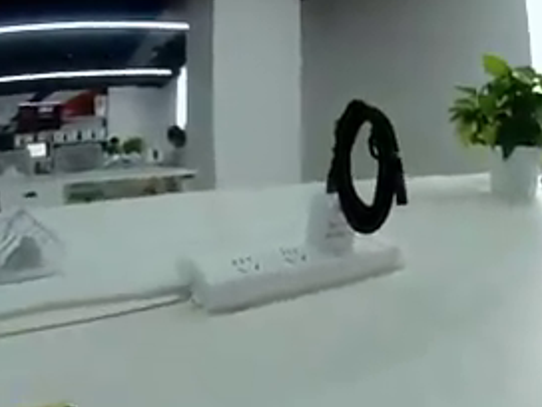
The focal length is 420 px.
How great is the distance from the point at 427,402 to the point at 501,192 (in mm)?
950

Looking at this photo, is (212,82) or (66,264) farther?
(212,82)

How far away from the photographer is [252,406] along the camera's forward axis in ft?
0.631

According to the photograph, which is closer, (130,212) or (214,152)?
(130,212)

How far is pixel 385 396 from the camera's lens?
19.3cm

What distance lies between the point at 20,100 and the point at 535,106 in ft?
18.656

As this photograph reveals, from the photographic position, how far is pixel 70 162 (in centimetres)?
394.3

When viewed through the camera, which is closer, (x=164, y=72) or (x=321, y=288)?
(x=321, y=288)

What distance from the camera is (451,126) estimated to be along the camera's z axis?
2.683m

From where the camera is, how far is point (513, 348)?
223mm

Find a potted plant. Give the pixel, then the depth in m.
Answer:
(517, 120), 0.876 m

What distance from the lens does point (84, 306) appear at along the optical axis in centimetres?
32.9

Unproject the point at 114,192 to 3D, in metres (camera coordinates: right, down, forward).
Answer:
(-1.319, -0.097, 3.395)

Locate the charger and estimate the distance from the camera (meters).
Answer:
(333,228), 0.365 meters

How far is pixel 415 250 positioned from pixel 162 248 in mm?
314

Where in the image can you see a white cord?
(26, 316)

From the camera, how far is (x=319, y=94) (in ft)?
13.082

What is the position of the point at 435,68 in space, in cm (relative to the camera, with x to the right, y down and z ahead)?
(115.2, -96.8, 274.1)

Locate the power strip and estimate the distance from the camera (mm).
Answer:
(281,270), 340 mm

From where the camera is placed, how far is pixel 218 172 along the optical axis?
2.942m

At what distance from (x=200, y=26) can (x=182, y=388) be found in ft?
10.455
